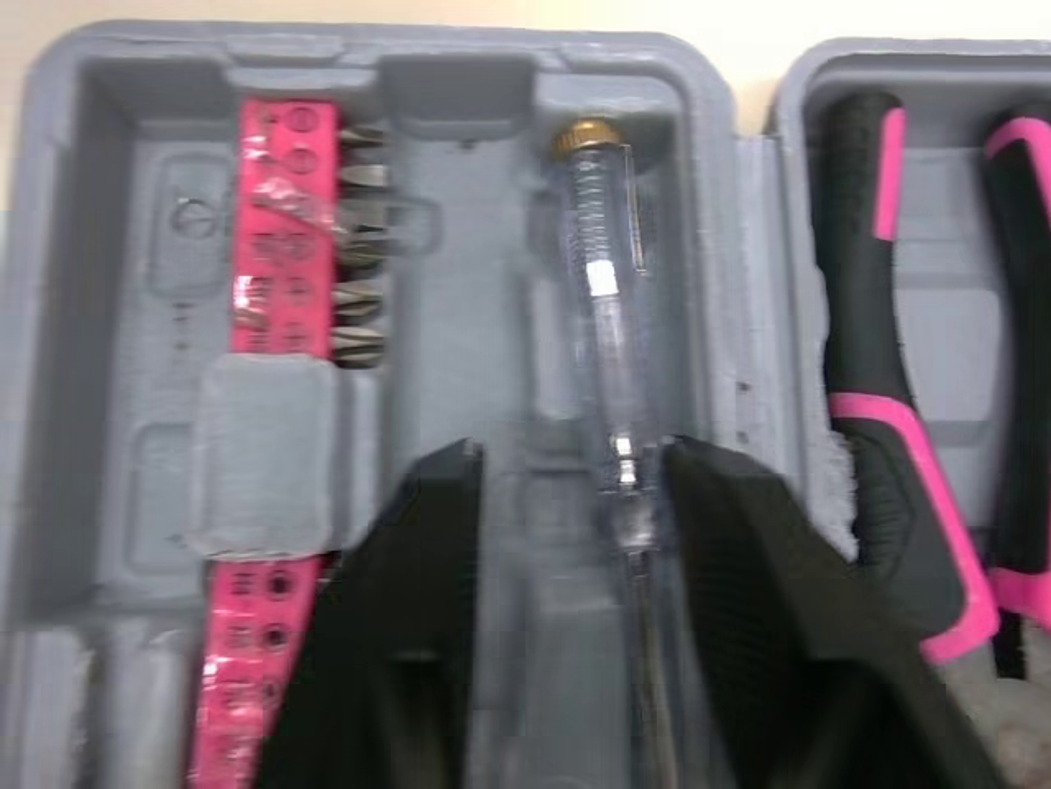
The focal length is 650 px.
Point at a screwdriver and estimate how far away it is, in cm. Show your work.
Position in the image: (913, 541)
Edges: (838, 102), (939, 662)
Span in pixels = √((939 − 838)² + (662 − 102)²) = 569 px
Physical span ≈ 9.8 cm
Distance from the camera = focal length × physical span ÷ span in pixels = 650 × 9.8 ÷ 569 = 11.2 cm
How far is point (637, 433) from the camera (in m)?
0.11
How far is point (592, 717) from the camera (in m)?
0.10
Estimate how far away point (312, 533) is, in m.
0.10
